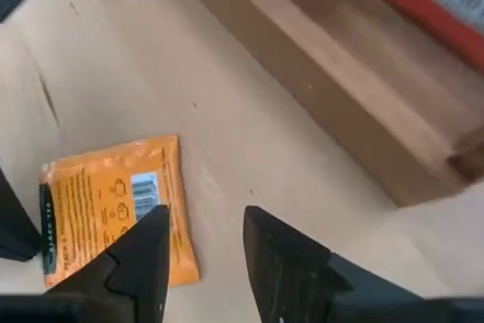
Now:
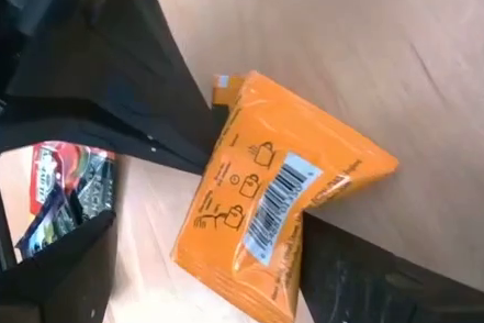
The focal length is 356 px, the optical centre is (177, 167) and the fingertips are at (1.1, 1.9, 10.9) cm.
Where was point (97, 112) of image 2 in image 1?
out of view
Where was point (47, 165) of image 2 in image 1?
out of view
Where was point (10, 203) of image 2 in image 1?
out of view
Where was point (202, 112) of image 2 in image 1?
[20, 212]
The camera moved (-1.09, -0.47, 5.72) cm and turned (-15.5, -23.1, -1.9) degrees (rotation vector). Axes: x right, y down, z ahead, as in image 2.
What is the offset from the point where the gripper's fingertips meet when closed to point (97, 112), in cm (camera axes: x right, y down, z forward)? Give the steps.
In image 1: out of view, so can't triangulate
Depth by eye ≈ 11.1 cm
Right of the camera = (x - centre x) × depth / focal length = (97 - 177) × 11.1 / 356 = -2.5 cm
Down from the camera = (y - centre y) × depth / focal length = (112 - 167) × 11.1 / 356 = -1.7 cm
From the fingertips = (right, down, depth) - fingertips = (-2.5, -1.7, 11.1) - (1.1, 1.9, 10.9) = (-3.6, -3.6, 0.2) cm
Between the fingers? no
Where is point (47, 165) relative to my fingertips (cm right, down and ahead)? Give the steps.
In image 1: out of view, so can't triangulate
Depth by eye ≈ 21.0 cm
Right of the camera = (x - centre x) × depth / focal length = (47 - 177) × 21.0 / 356 = -7.7 cm
Down from the camera = (y - centre y) × depth / focal length = (165 - 167) × 21.0 / 356 = -0.1 cm
From the fingertips = (right, down, depth) - fingertips = (-7.7, -0.1, 21.0) - (1.1, 1.9, 10.9) = (-8.8, -2.0, 10.1) cm
Between the fingers? no
